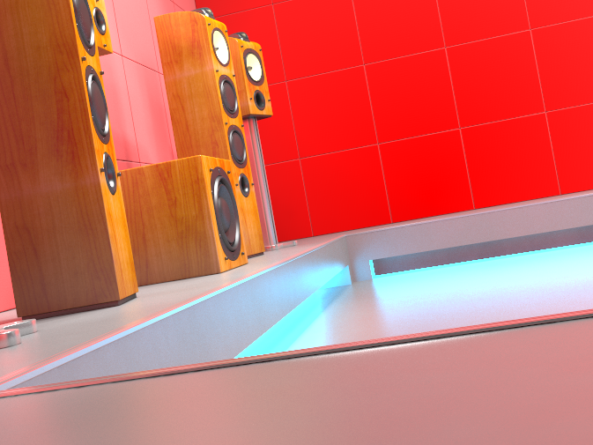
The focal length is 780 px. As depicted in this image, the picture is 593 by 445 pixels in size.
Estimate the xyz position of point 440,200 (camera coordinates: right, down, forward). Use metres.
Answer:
(0.87, -0.14, 4.80)

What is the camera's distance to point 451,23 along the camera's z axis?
476 centimetres

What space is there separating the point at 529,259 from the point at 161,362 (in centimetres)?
280

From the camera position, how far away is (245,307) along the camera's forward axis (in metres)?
1.83

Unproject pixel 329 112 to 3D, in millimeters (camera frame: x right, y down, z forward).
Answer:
(203, -691, 4896)

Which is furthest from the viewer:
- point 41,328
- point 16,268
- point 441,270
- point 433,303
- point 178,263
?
point 441,270

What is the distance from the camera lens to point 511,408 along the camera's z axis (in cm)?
41

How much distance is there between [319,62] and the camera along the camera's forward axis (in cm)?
490

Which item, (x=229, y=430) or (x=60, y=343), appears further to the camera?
(x=60, y=343)

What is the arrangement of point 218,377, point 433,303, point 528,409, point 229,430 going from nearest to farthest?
point 528,409 < point 229,430 < point 218,377 < point 433,303

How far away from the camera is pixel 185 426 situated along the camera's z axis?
493 millimetres

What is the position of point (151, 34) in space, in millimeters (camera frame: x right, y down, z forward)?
(-754, -979, 4030)

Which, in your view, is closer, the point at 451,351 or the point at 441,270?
the point at 451,351

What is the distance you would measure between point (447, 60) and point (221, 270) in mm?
2915

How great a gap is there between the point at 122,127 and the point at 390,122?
1.97 metres

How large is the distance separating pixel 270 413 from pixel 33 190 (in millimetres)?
1329

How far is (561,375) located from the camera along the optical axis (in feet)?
1.53

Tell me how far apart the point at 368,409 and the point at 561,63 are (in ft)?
15.1

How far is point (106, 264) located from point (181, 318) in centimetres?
38

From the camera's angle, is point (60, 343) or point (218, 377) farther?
point (60, 343)

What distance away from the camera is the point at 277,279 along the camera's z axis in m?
2.25

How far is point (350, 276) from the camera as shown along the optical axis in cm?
400

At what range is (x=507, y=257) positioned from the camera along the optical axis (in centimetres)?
402
